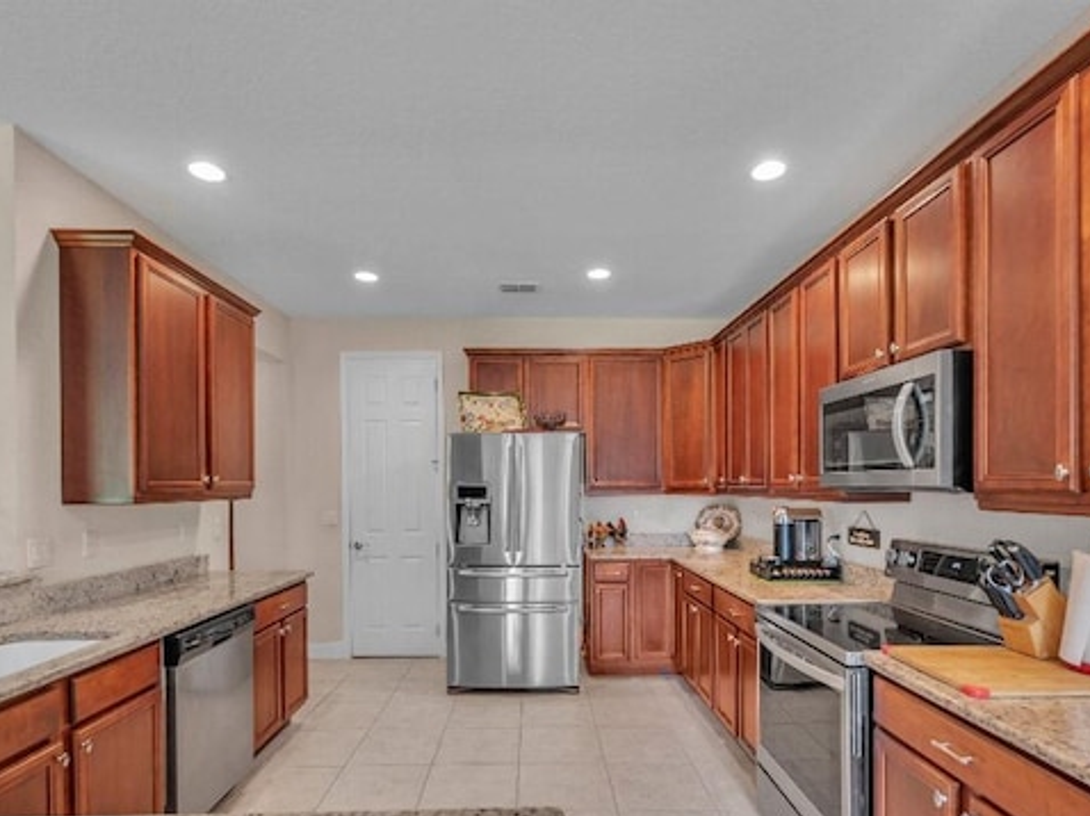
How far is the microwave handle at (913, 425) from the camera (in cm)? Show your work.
Opposite edges: (909, 381), (911, 469)
Physical size ≈ 29.2 cm
Apparent size = √((911 − 909)² + (469 − 381)²) = 88 px
Focal length ≈ 660 px
Distance = focal length × physical size ÷ apparent size = 660 × 29.2 ÷ 88 = 219.0 cm
